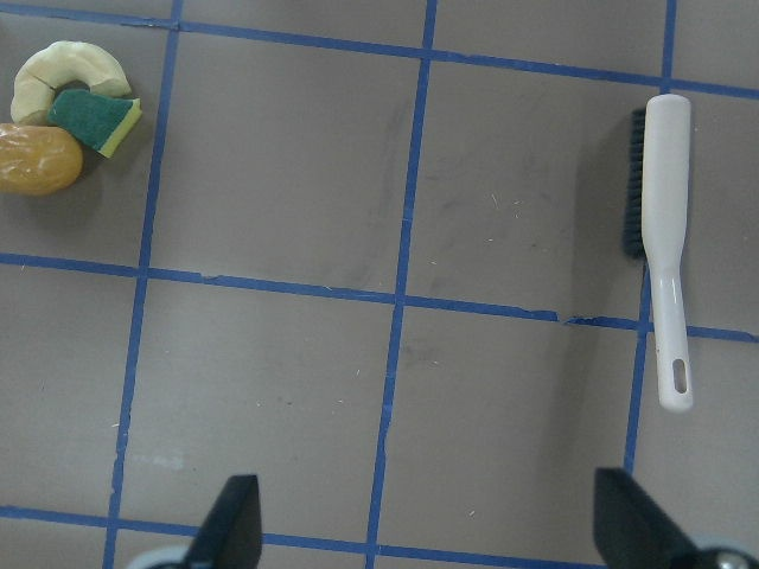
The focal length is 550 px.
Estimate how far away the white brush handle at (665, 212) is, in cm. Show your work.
True span ≈ 27.5 cm
Endpoints: (665, 95), (667, 408)
Apparent span = √((667 - 665)² + (408 - 95)²) = 313 px
Depth = focal length × true span / apparent span = 550 × 27.5 / 313 = 48.3 cm
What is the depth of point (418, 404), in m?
0.524
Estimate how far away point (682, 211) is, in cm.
48.0
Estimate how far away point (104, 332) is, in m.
0.516
